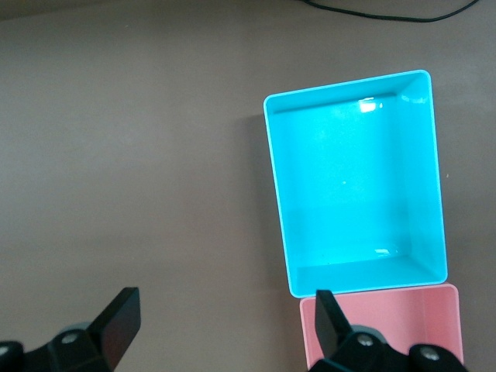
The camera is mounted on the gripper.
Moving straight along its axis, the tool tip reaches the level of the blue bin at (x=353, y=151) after 39.1 cm.
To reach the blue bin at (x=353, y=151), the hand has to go right.
